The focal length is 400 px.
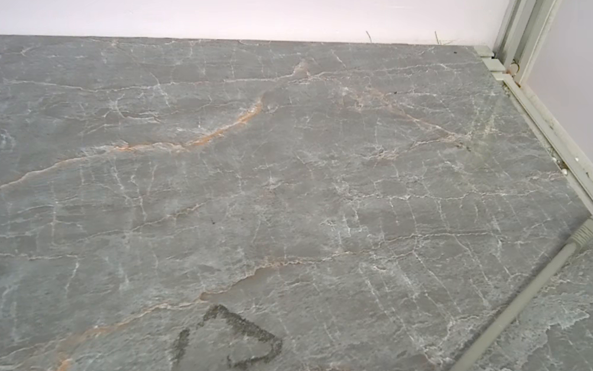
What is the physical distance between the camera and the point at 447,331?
185 millimetres

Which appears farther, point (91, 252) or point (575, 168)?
point (575, 168)

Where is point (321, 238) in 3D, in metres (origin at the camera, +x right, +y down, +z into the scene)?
(0.016, 0.030, 0.228)

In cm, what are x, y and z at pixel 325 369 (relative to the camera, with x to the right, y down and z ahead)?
(1.4, 7.9, 17.3)

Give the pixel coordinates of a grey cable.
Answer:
(464, 363)

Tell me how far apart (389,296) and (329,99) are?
0.588 ft

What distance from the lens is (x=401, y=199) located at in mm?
252

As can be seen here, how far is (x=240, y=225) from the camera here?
9.30 inches

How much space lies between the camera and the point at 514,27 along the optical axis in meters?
0.414

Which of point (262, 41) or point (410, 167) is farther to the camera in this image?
point (262, 41)

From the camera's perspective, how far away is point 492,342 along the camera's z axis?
0.180 metres

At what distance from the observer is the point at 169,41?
0.395 meters

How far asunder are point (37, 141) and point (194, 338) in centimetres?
18.5

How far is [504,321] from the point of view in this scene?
18.8 cm

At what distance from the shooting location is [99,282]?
20.8 cm

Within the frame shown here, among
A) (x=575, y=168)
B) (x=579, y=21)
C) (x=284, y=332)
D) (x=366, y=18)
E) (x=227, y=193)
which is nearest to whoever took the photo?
(x=284, y=332)

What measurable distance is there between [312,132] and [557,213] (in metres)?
0.175

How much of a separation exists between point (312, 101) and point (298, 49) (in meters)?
0.084
